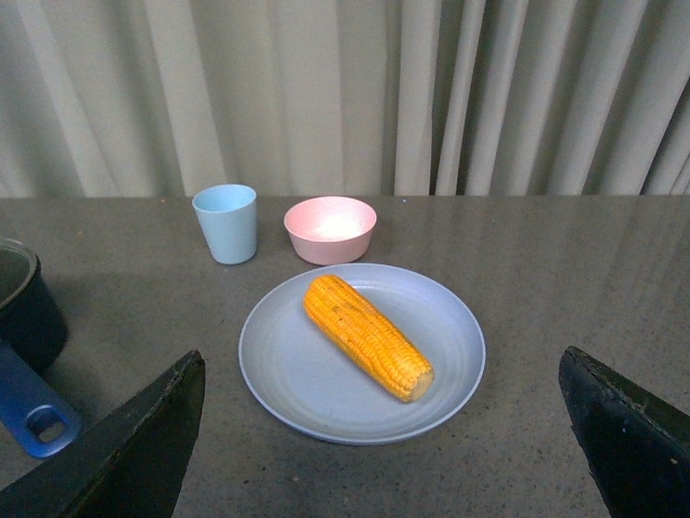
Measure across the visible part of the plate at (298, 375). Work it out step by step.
Actual size: about 21.7 cm
Edge pixels: (239, 353), (485, 353)
Size in pixels = 485 - 239 = 246 px
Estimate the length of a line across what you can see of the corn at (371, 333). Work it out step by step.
Actual size: about 4.7 cm
Edge pixels: (349, 357), (386, 318)
Size in pixels = sqrt((386 - 349)^2 + (357 - 318)^2) = 54 px
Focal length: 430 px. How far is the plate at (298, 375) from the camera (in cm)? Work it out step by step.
Depth = focal length * actual size / size in pixels = 430 * 21.7 / 246 = 37.9 cm
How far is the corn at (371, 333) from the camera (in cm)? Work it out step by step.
Depth = focal length * actual size / size in pixels = 430 * 4.7 / 54 = 37.4 cm
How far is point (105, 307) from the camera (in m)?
0.480
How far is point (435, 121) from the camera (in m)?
0.653
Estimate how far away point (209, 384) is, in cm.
38.5
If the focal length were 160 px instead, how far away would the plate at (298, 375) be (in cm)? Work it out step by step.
Depth = focal length * actual size / size in pixels = 160 * 21.7 / 246 = 14.1 cm
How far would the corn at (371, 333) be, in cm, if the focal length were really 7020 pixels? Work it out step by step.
Depth = focal length * actual size / size in pixels = 7020 * 4.7 / 54 = 611.0 cm
